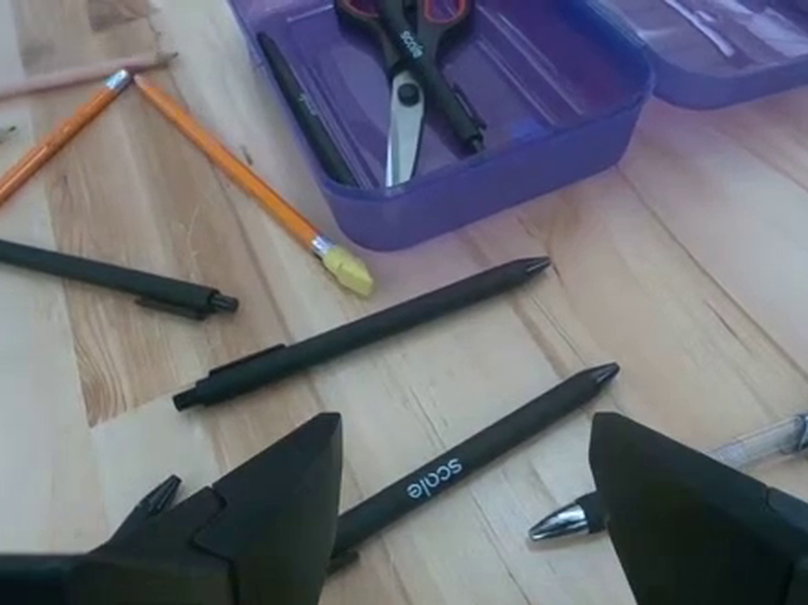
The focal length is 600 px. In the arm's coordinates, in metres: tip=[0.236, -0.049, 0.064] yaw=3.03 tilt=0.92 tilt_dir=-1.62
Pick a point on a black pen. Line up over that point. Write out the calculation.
Black pen: at (273, 364)
Where the gripper would land: (472, 540)
Error right in the image: about -0.066 m
Error up in the image: about 0.060 m
Image right, in the arm's axes = (cos(yaw), sin(yaw)) = (cos(3.03), sin(3.03)) = (-0.994, 0.111)
Image up, in the arm's axes = (-sin(yaw), cos(yaw)) = (-0.111, -0.994)
Move = error right * image right + error up * image up = -0.066 * (-0.994, 0.111) + 0.060 * (-0.111, -0.994) = (0.059, -0.067) m
Target = tip + move = (0.236, -0.049) + (0.059, -0.067) = (0.295, -0.116) m
Length of the move = sqrt(0.059^2 + (-0.067)^2) = 0.089 m
Lined up before moving (within 0.02 m)? 0.089 >= 0.02, so no
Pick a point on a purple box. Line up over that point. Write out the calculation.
Purple box: at (562, 63)
Where the gripper would land: (472, 540)
Error right in the image: about 0.054 m
Error up in the image: about 0.216 m
Image right, in the arm's axes = (cos(yaw), sin(yaw)) = (cos(3.03), sin(3.03)) = (-0.994, 0.111)
Image up, in the arm's axes = (-sin(yaw), cos(yaw)) = (-0.111, -0.994)
Move = error right * image right + error up * image up = 0.054 * (-0.994, 0.111) + 0.216 * (-0.111, -0.994) = (-0.078, -0.209) m
Target = tip + move = (0.236, -0.049) + (-0.078, -0.209) = (0.158, -0.258) m
Length of the move = sqrt((-0.078)^2 + (-0.209)^2) = 0.223 m
Lined up before moving (within 0.02 m)? 0.223 >= 0.02, so no
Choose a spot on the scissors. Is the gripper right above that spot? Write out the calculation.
Scissors: at (439, 35)
Where the gripper would land: (472, 540)
Error right in the image: about -0.003 m
Error up in the image: about 0.243 m
Image right, in the arm's axes = (cos(yaw), sin(yaw)) = (cos(3.03), sin(3.03)) = (-0.994, 0.111)
Image up, in the arm's axes = (-sin(yaw), cos(yaw)) = (-0.111, -0.994)
Move = error right * image right + error up * image up = -0.003 * (-0.994, 0.111) + 0.243 * (-0.111, -0.994) = (-0.024, -0.242) m
Target = tip + move = (0.236, -0.049) + (-0.024, -0.242) = (0.212, -0.291) m
Length of the move = sqrt((-0.024)^2 + (-0.242)^2) = 0.243 m
Lined up (within 0.02 m)? 0.243 >= 0.02, so no
